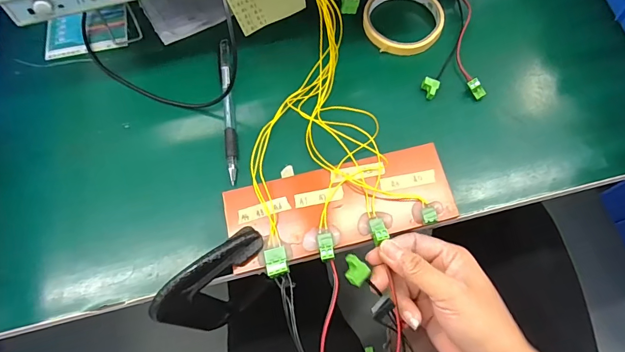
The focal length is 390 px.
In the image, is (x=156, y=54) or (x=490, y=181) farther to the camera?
(x=156, y=54)

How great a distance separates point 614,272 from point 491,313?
3.443ft

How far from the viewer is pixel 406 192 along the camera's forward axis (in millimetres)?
347

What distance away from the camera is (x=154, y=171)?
393mm

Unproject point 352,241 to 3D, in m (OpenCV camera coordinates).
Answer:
(0.035, 0.055, 0.335)

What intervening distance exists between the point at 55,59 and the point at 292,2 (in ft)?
0.839

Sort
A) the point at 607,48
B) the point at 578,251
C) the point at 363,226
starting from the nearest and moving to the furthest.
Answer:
1. the point at 363,226
2. the point at 607,48
3. the point at 578,251

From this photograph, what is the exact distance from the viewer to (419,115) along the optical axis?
0.388 metres

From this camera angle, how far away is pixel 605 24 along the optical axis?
403mm

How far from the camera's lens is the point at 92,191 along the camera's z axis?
39.4cm

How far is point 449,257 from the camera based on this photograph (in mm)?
323

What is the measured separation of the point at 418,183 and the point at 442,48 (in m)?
0.159

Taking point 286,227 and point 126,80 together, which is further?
point 126,80

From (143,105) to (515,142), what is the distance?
14.64 inches

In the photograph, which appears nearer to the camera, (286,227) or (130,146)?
(286,227)

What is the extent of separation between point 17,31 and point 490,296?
534 millimetres

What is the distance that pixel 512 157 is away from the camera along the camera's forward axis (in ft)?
1.179

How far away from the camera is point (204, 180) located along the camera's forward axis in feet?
1.234

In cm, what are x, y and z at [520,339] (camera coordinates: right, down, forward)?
(15.7, 12.3, 29.0)

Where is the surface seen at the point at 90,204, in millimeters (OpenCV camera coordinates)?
(-201, 24, 388)

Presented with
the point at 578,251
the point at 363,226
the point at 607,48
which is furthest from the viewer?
the point at 578,251

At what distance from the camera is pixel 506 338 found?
286 millimetres

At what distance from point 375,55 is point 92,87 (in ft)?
0.965
